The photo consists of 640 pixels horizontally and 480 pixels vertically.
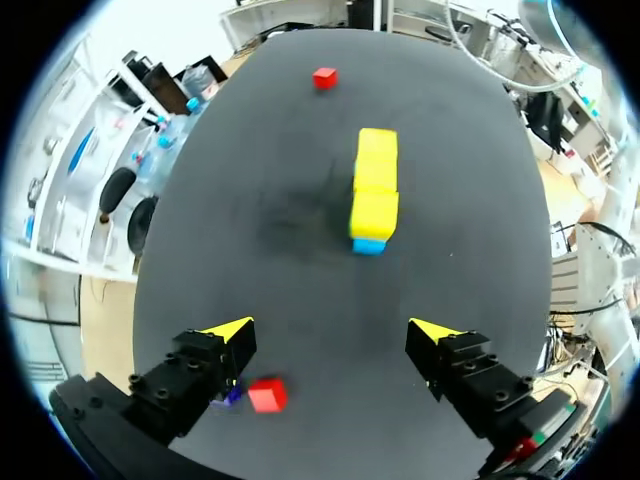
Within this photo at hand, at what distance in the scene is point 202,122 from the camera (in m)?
0.308

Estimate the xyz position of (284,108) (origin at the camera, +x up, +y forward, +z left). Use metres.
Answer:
(0.226, 0.291, 0.076)

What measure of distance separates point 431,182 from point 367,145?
0.130m

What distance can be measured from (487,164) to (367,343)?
12.16 inches

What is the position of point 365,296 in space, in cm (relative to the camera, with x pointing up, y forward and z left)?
(-5.6, 21.9, -3.8)

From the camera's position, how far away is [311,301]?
8.75 inches

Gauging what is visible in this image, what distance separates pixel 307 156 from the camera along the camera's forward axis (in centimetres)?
26.3

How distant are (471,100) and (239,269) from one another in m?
0.508

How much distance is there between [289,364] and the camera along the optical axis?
0.682ft

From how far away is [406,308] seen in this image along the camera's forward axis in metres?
0.212

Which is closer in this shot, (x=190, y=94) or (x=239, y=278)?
(x=239, y=278)

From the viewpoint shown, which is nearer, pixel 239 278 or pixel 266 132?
pixel 239 278

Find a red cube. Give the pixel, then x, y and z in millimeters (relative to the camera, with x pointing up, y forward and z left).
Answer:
[267, 397], at (-163, 173, 67)

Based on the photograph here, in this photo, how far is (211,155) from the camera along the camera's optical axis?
0.926 feet

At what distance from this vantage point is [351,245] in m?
0.232

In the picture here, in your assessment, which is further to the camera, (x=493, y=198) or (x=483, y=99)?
(x=483, y=99)

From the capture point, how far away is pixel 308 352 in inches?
8.26

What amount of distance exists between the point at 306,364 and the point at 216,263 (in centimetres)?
16.5
